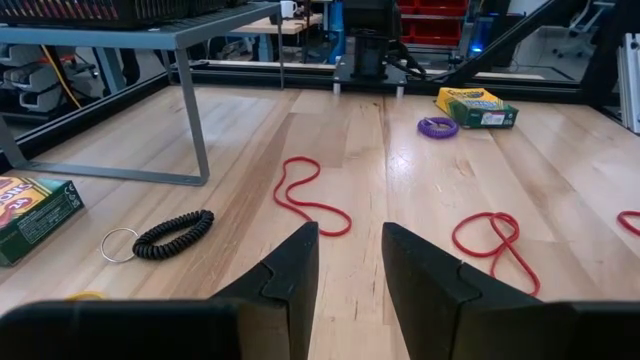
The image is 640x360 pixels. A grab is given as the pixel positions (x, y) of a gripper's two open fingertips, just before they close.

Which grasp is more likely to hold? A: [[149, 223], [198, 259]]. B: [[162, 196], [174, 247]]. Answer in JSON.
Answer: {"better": "A", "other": "finger_hits_object"}

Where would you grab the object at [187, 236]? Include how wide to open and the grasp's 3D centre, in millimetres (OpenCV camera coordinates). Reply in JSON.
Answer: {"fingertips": [[170, 211], [183, 272]], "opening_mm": 75, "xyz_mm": [-112, 43, 247]}

